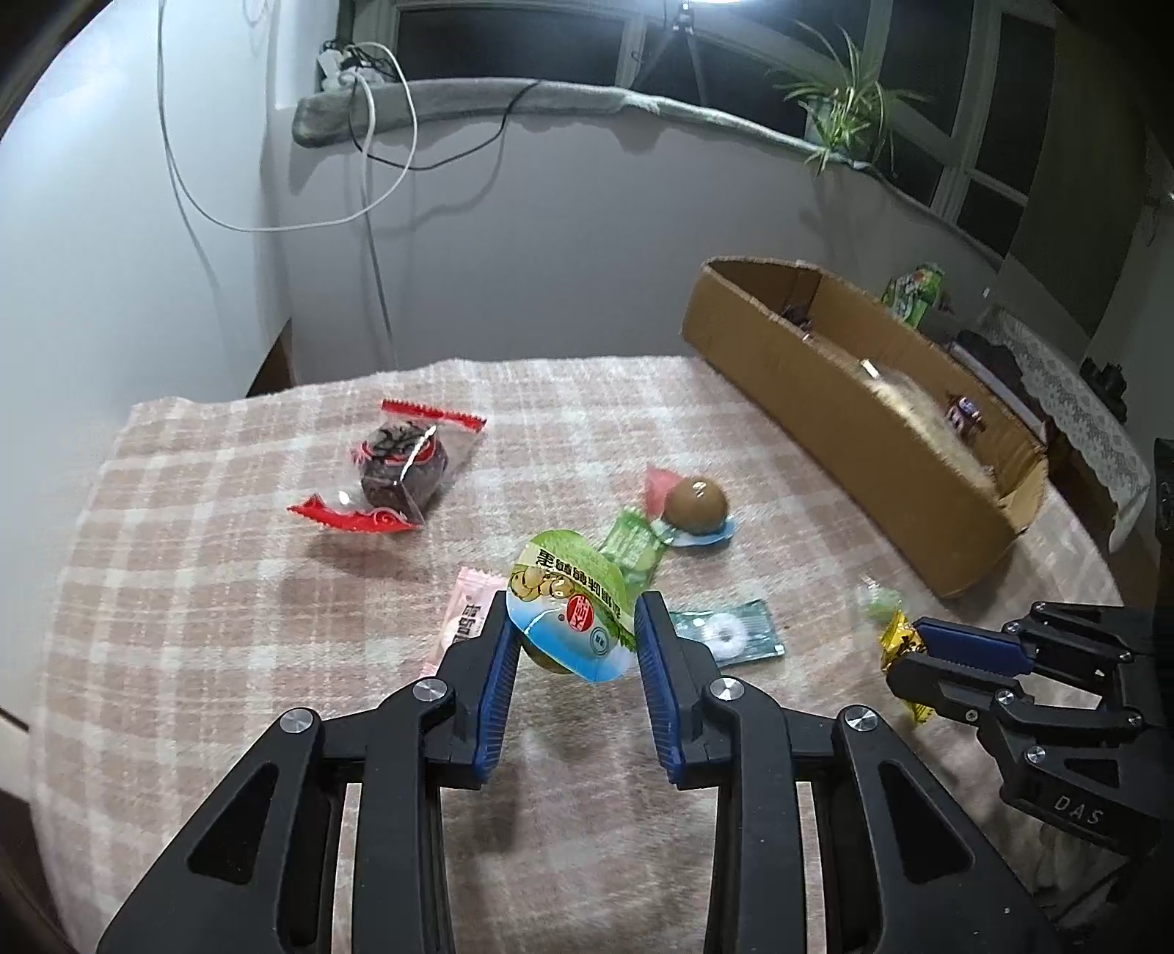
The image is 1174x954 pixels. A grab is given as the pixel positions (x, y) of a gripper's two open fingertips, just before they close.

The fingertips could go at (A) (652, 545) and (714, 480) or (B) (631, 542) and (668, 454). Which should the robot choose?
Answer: A

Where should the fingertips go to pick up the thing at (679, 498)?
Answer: [[621, 509], [746, 509]]

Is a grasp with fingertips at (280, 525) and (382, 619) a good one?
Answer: No

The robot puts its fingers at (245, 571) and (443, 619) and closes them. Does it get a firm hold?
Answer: No

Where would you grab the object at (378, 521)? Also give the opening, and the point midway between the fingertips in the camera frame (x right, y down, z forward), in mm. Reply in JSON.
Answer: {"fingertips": [[275, 515], [462, 558]], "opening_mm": 85, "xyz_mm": [-85, 19, 159]}

